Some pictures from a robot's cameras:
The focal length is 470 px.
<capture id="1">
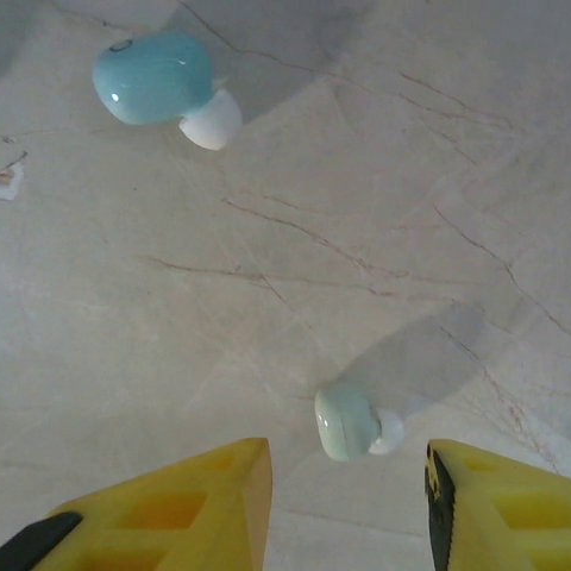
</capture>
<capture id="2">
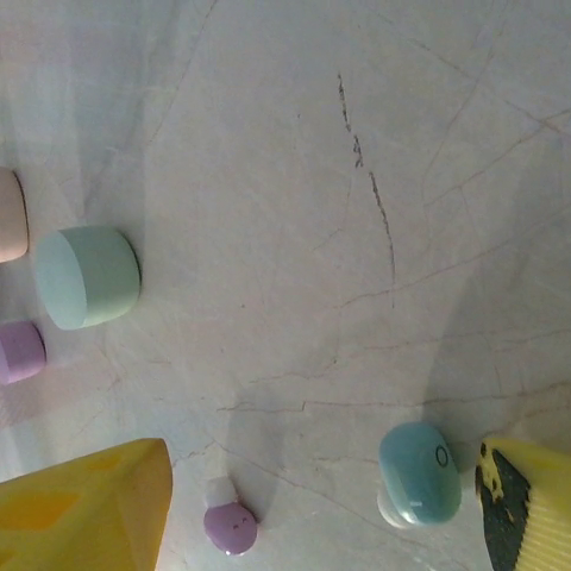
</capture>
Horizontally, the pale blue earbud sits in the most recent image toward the right.
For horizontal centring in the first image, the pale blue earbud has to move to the right.
